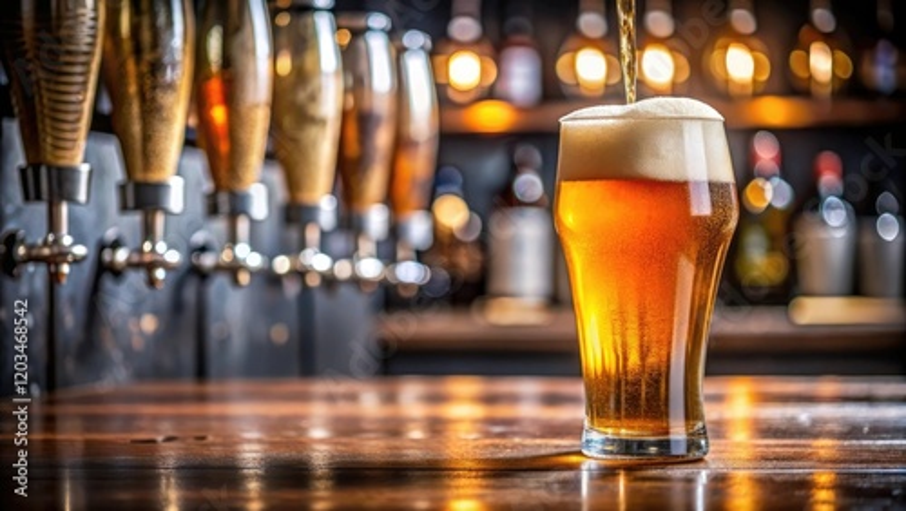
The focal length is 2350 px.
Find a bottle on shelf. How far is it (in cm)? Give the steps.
Location: (520, 245)
Edges: (517, 321), (526, 144)
Size in the image = √((526 - 517)² + (321 - 144)²) = 177 px
Actual size ≈ 25.7 cm
Depth = focal length × actual size / size in the image = 2350 × 25.7 / 177 = 341.2 cm
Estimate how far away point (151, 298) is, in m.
1.996
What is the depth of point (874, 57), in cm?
351.1
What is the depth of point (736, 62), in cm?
352.8
